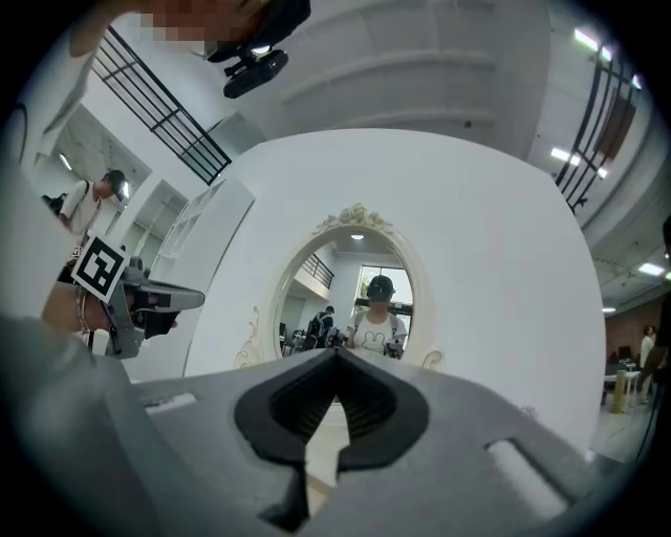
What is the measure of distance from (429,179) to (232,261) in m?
1.097

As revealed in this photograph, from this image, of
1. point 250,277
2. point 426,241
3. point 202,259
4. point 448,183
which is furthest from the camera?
point 202,259

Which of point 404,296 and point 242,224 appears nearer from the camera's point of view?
point 404,296

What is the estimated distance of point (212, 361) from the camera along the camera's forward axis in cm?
58.0

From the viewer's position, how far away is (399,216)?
1.766 ft

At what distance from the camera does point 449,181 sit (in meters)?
0.530

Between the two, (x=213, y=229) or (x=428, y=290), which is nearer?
(x=428, y=290)

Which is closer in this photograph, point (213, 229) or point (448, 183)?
point (448, 183)

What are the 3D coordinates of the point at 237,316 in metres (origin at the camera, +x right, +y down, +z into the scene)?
(-0.453, 0.214, 0.632)

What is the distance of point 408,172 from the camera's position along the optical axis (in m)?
0.626

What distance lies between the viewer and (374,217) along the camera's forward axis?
519 mm

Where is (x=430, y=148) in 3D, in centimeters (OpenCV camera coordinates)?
(50.9, -66.1, 66.3)

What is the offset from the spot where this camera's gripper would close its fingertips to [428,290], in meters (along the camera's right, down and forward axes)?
(0.247, 0.002, 0.275)

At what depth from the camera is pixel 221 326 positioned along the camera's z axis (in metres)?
0.647

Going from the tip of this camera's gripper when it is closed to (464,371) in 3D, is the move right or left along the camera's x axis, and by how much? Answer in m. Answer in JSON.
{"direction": "right", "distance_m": 0.324}

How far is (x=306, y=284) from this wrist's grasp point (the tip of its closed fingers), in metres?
0.511

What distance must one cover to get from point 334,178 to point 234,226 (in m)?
0.746

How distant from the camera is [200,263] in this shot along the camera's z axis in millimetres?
776

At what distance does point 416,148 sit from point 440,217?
0.541 metres

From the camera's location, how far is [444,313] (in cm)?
36.7

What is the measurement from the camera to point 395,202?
57.3 centimetres

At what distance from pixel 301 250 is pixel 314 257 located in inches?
2.59

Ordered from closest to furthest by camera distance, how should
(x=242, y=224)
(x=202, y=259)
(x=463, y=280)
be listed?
1. (x=463, y=280)
2. (x=202, y=259)
3. (x=242, y=224)

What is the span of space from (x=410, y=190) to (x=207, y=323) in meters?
1.205

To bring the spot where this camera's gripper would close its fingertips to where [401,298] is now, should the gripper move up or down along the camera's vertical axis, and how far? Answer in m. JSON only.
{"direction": "down", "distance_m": 0.033}

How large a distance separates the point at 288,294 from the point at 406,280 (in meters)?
0.430

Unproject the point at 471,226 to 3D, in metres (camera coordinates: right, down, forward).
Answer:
(0.450, -0.145, 0.426)
